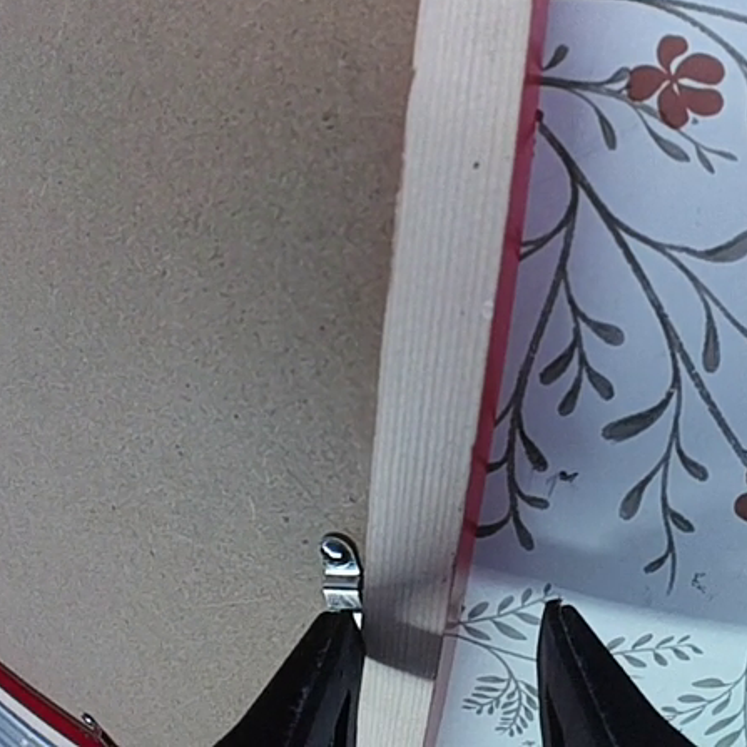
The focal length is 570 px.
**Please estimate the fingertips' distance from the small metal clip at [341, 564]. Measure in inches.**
1.2 inches

